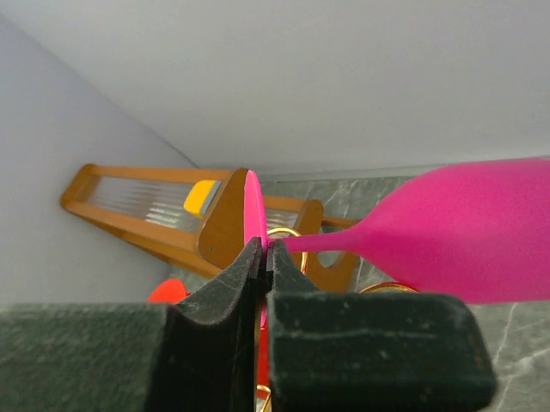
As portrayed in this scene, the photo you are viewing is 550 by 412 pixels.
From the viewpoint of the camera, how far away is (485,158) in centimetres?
56.0

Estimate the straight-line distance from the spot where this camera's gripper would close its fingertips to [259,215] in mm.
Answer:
15

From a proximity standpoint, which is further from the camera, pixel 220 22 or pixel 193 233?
pixel 220 22

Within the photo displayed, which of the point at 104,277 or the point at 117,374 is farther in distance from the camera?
the point at 104,277

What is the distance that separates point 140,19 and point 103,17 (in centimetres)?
7.3

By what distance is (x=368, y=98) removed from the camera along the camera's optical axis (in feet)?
1.72

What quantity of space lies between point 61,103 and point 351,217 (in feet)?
2.06

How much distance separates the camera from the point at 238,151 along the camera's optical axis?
2.629 ft

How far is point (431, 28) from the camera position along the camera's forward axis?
0.39 metres

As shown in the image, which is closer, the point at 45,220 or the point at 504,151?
the point at 504,151

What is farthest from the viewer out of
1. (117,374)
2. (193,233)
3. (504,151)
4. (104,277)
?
(104,277)

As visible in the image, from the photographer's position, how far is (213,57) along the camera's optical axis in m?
0.55

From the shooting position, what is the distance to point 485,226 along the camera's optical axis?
0.15 metres

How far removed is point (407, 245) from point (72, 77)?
785mm

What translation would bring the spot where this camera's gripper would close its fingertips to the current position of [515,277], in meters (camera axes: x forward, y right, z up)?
(0.007, 0.112, -0.018)

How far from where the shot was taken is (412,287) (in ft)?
0.57

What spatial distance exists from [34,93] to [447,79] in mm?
731

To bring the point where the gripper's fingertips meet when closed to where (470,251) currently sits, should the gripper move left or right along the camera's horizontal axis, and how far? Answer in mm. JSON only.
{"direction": "right", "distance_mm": 90}

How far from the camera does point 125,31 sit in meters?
0.56

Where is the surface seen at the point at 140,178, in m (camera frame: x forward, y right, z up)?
(0.541, -0.226, 0.041)

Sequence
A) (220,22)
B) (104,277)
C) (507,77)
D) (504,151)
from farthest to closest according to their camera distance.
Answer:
(104,277), (504,151), (220,22), (507,77)

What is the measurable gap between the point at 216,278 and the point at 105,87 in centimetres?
78.2

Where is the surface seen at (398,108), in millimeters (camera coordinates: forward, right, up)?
(525, 182, 148)

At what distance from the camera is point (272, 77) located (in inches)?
21.74

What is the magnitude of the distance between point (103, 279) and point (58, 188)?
21.9 cm

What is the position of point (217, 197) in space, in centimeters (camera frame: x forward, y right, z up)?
(35.8, -6.7, 0.6)

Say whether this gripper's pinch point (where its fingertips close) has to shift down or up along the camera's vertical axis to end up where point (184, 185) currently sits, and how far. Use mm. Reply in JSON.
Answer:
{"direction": "up", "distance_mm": 41}
